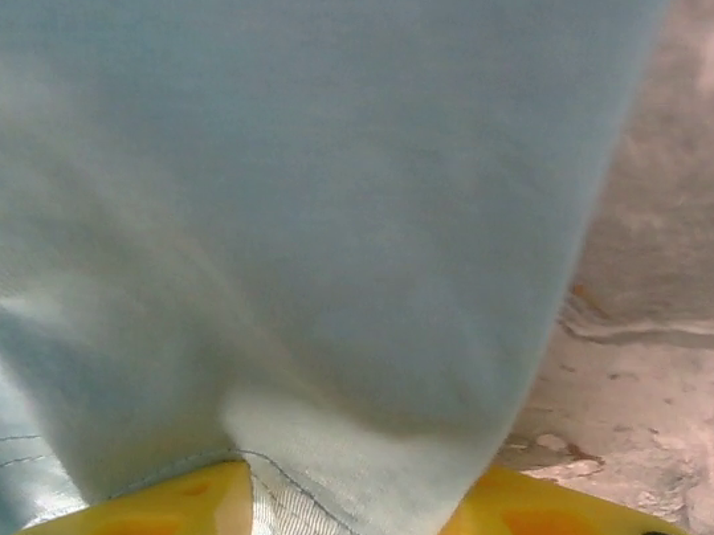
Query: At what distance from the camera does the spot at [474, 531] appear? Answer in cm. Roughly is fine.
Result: 7cm
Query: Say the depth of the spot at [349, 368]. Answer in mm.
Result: 72mm
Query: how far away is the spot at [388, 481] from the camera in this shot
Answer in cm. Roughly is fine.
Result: 8cm
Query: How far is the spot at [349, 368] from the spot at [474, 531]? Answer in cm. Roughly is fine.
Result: 3cm
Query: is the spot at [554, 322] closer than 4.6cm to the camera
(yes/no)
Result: No
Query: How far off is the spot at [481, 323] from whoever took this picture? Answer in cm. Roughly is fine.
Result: 7cm
